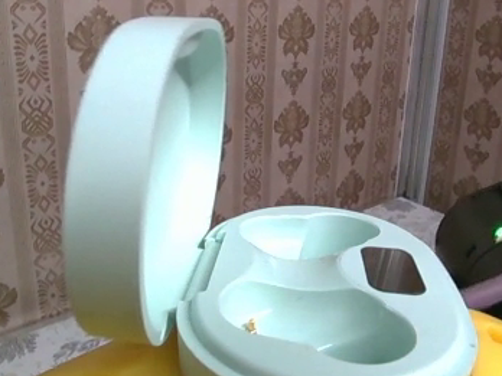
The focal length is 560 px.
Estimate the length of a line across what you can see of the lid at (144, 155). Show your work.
Physical size: about 3.7 cm
Edge pixels: (121, 339), (163, 17)
Apparent size = sqrt((163 - 121)^2 + (339 - 17)^2) = 325 px
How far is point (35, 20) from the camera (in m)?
0.552
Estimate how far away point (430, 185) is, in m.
1.036
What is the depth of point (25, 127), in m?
0.571
